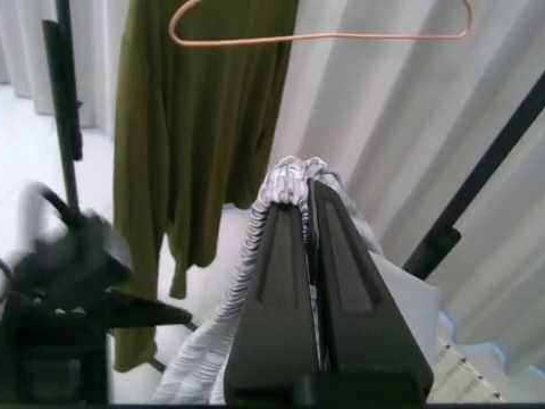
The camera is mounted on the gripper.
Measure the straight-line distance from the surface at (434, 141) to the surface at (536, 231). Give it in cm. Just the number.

39.0

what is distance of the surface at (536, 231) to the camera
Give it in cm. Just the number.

102.9

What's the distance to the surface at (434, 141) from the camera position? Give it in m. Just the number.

1.002

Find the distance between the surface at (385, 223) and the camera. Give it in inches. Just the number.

46.0

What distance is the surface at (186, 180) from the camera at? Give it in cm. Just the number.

53.6

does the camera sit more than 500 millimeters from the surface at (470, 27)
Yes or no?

yes

